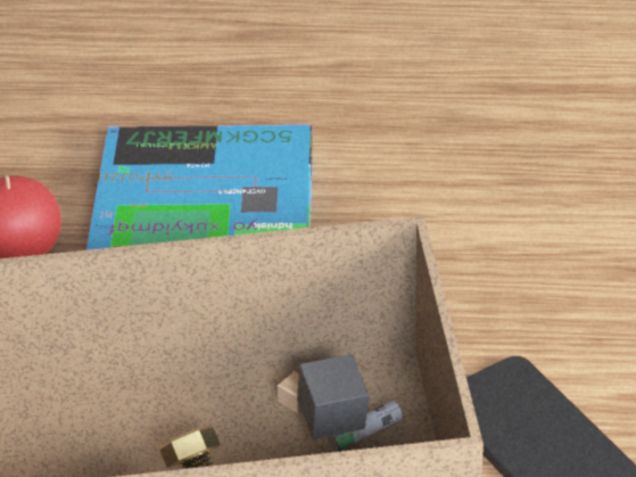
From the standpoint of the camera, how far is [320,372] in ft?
3.77

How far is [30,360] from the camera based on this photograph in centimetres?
119.4

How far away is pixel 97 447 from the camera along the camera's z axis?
117.6 centimetres

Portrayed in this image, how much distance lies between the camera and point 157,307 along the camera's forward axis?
3.863ft

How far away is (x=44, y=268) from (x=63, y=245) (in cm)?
19.1

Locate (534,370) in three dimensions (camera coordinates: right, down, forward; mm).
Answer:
(145, 89, 1210)

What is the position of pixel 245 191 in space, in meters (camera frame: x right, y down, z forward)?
(-0.054, -0.035, 1.337)

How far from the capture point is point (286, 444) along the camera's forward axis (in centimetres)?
117.3

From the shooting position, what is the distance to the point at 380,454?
1.01 m

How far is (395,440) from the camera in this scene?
3.849 ft

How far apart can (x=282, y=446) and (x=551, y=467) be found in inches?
6.83

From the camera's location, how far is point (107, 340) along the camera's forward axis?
119.1cm

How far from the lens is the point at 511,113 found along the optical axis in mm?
1440

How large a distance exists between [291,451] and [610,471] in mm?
204

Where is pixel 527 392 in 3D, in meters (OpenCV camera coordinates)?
(0.139, 0.102, 1.195)

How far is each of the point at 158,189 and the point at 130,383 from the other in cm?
18.2
